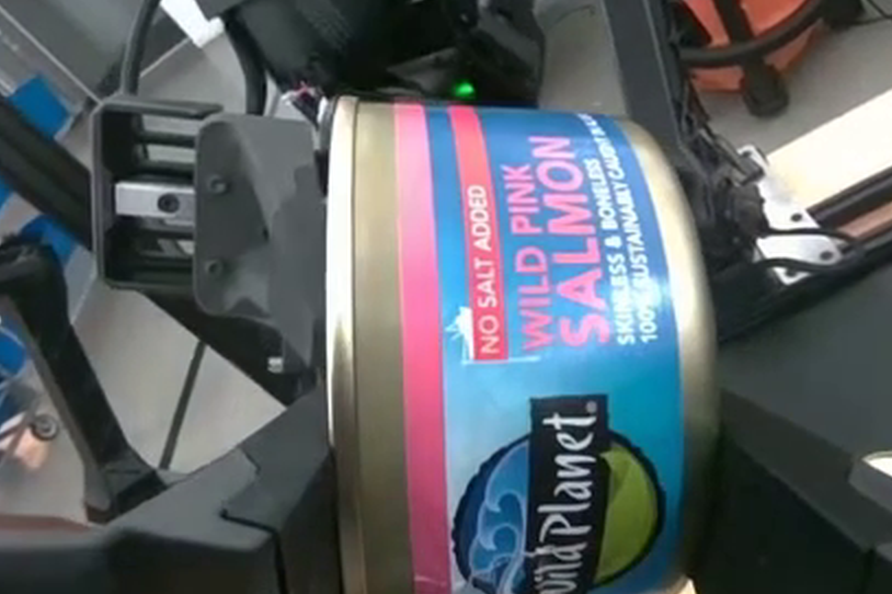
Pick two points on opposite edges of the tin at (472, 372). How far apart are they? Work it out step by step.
True size ≈ 4.4 cm
Opposite edges: (328, 377), (712, 365)
Size in the image = √((712 - 328)² + (377 - 365)²) = 384 px
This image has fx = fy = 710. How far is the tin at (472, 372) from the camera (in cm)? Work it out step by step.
Distance = focal length × true size / size in the image = 710 × 4.4 / 384 = 8.1 cm
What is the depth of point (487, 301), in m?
0.079
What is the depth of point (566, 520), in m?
0.081
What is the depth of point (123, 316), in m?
3.980
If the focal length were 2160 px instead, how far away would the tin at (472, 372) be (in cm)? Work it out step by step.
Distance = focal length × true size / size in the image = 2160 × 4.4 / 384 = 24.8 cm
